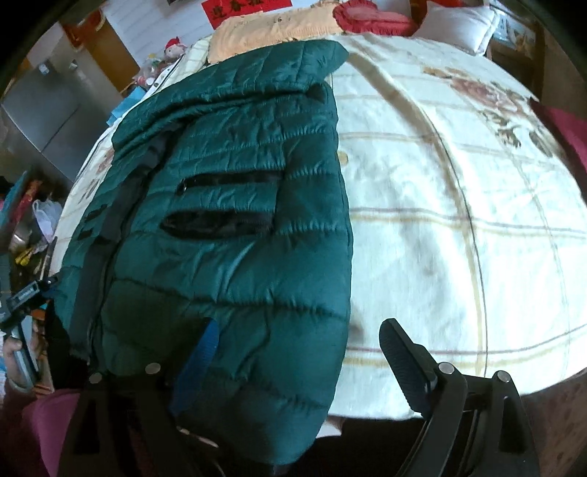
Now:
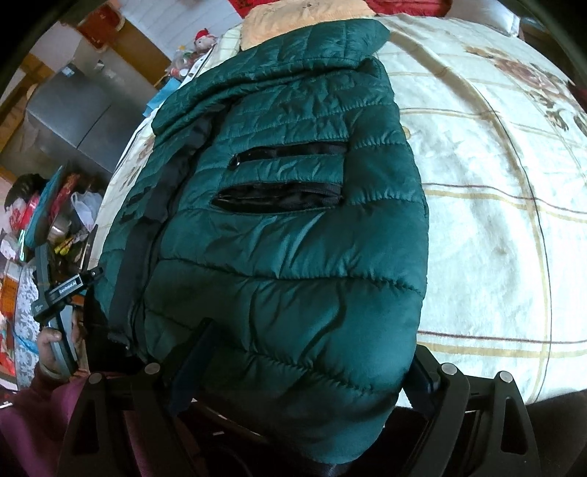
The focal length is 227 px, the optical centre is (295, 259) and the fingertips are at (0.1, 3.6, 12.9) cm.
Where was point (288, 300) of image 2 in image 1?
[225, 323]
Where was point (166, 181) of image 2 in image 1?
[120, 201]
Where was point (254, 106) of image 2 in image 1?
[206, 129]
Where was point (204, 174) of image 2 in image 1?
[155, 197]
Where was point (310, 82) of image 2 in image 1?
[260, 106]
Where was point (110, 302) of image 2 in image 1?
[70, 318]
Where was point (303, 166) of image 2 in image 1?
[241, 195]
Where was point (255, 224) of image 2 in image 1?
[196, 250]
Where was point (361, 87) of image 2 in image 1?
[305, 113]
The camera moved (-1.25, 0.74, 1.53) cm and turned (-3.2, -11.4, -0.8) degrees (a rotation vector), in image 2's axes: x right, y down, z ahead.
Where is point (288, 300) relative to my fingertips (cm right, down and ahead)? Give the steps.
Match in image 1: (225, 323)
Lens distortion: too large to triangulate
Depth ≈ 10.7 cm
Right of the camera = (x − centre x) × depth ÷ focal length = (288 − 295) × 10.7 ÷ 227 = -0.3 cm
Down from the camera = (y − centre y) × depth ÷ focal length = (300 − 259) × 10.7 ÷ 227 = 1.9 cm
From the fingertips = (right, down, depth) − fingertips = (-0.3, 1.9, 10.7) − (0.1, 3.6, 12.9) = (-0.4, -1.7, -2.2) cm
Between the fingers? no
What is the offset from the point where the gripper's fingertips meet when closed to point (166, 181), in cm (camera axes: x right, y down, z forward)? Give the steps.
Match in image 1: (120, 201)
Lens distortion: too large to triangulate
Depth ≈ 22.4 cm
Right of the camera ≈ -15.3 cm
Down from the camera ≈ -9.3 cm
From the fingertips = (right, down, depth) − fingertips = (-15.3, -9.3, 22.4) − (0.1, 3.6, 12.9) = (-15.4, -12.9, 9.5) cm
Between the fingers? no
